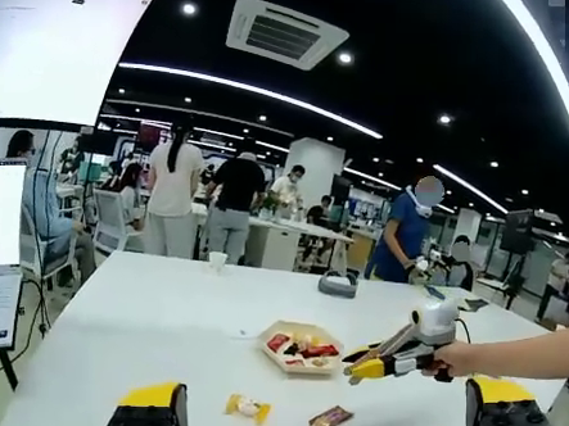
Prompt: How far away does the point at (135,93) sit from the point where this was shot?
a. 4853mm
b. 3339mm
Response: a

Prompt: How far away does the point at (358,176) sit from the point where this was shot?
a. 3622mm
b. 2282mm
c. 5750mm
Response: c

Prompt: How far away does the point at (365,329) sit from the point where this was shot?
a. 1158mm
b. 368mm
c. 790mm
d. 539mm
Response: c

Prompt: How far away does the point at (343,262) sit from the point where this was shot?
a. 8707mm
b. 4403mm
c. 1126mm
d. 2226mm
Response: b

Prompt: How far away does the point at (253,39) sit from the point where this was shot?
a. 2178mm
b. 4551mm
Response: a

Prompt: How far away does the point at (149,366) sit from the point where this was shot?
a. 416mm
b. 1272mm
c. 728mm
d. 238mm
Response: a

